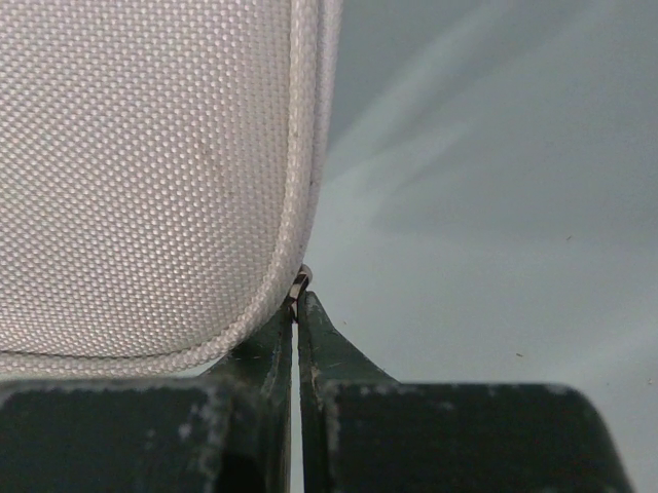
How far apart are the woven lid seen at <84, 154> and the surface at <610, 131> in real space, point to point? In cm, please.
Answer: 17.7 cm.
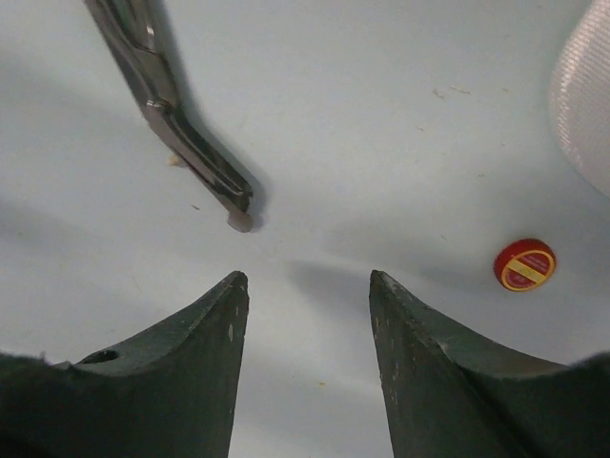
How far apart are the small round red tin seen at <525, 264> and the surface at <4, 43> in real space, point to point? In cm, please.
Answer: 21.2 cm.
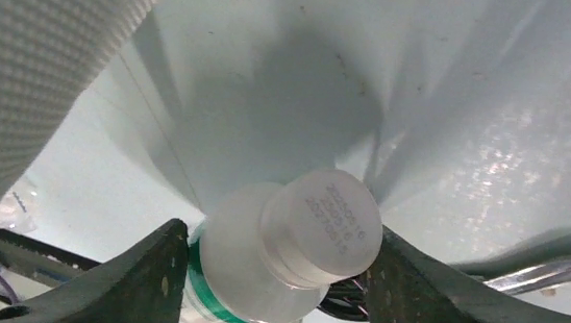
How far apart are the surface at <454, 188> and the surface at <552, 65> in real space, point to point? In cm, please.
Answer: 4.7 cm.
